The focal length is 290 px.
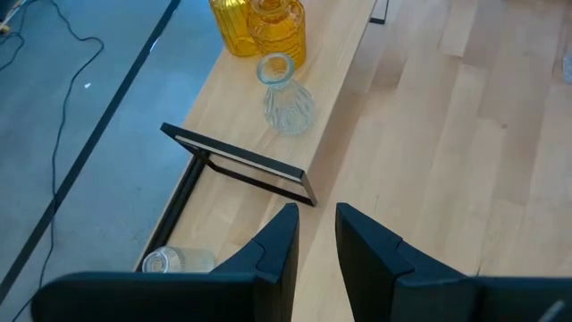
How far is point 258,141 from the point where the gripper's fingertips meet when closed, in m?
0.278

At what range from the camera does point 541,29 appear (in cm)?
52.2

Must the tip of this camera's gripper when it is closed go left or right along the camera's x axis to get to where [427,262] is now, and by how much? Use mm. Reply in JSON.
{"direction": "right", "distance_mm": 21}

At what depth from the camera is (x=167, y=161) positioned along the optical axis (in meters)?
1.525

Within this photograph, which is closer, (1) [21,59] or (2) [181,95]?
(2) [181,95]

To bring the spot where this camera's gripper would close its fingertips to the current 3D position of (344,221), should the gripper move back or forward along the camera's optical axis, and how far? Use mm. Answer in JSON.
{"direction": "back", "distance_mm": 19}

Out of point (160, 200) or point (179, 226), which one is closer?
point (179, 226)

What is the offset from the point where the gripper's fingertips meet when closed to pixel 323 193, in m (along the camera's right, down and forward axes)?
(0.050, 0.031, 0.383)

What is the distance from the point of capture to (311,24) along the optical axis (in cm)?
43.1

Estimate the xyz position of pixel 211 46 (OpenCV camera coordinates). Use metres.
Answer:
(-0.471, -0.718, 1.755)

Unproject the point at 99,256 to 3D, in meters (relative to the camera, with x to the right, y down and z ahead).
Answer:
(-0.931, 0.455, 1.412)

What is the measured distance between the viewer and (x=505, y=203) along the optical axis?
17.25 inches

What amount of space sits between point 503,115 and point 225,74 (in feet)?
1.512

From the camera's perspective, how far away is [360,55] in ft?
1.868

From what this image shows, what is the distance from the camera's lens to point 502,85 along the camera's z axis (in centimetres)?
50.0

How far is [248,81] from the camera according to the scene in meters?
0.415

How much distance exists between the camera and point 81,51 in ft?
6.388

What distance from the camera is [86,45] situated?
1.962m

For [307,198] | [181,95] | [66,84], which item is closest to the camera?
[307,198]

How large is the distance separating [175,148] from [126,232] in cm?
48.4

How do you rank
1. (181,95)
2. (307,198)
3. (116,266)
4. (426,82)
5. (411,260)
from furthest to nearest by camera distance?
(181,95)
(116,266)
(426,82)
(307,198)
(411,260)

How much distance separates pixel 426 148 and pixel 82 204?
1.712 m

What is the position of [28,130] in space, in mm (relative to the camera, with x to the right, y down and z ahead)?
(-1621, -210, 1780)

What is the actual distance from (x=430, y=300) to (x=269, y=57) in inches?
10.78

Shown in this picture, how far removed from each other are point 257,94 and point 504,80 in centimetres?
43.6

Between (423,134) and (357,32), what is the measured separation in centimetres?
20.9

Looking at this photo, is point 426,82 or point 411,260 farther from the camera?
point 426,82
